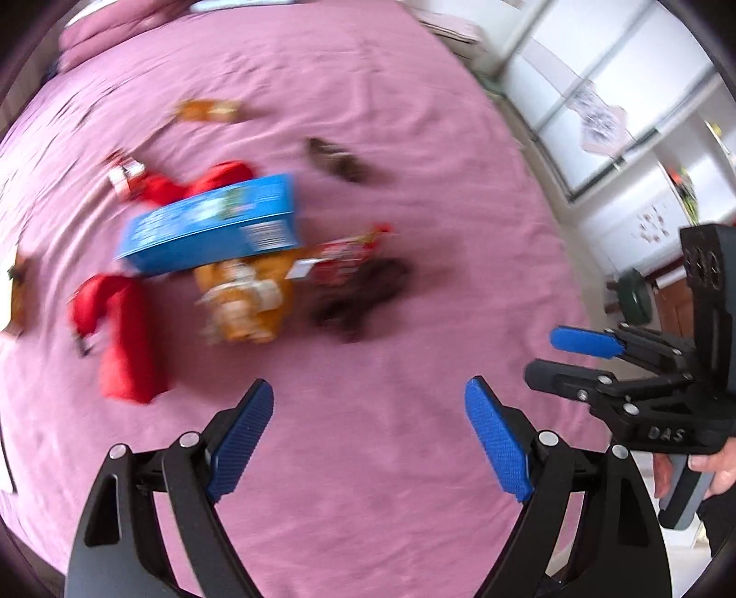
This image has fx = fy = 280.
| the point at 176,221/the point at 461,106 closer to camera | the point at 176,221 |
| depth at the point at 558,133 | 112.6 centimetres |
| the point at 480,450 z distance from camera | 25.5 centimetres |
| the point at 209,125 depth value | 30.4 centimetres |
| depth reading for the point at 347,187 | 31.6 centimetres |
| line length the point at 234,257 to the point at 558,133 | 179.3 centimetres |
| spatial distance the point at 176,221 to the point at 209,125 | 23.8 centimetres |
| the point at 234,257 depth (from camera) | 22.2 centimetres |
